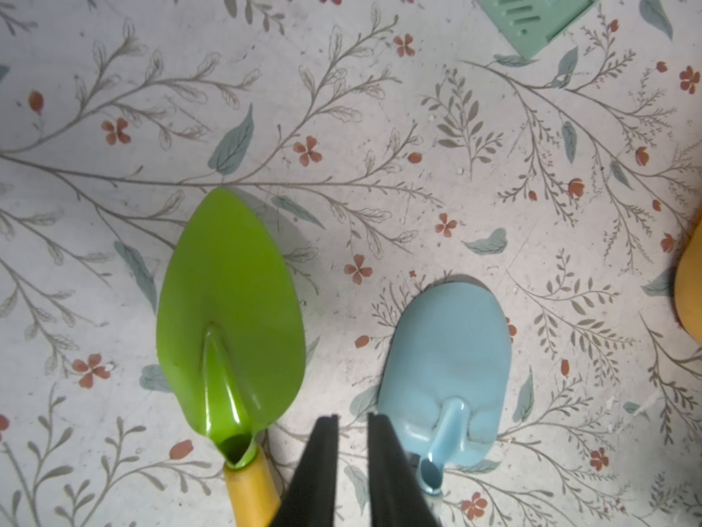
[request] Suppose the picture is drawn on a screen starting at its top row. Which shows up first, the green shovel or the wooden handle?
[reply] The green shovel
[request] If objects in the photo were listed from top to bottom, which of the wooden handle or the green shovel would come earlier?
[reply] The green shovel
